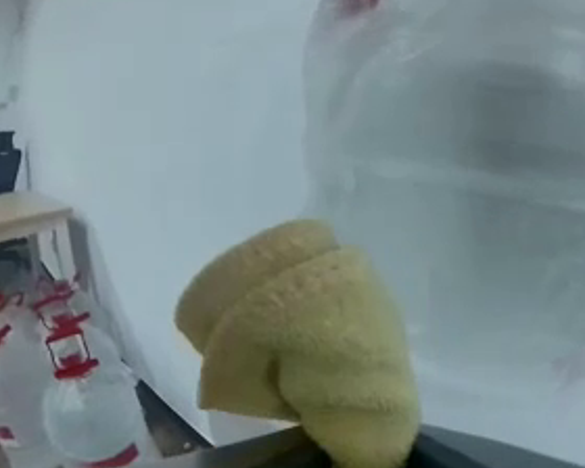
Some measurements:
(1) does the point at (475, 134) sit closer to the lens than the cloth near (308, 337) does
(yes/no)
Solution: no
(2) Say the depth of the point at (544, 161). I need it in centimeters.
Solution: 9.4 cm
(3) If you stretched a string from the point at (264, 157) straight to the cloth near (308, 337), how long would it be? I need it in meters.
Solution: 0.457 m
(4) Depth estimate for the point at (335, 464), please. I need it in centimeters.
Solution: 7.8 cm
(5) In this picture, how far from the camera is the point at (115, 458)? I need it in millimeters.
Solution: 694 mm
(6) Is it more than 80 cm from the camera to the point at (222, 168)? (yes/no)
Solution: no
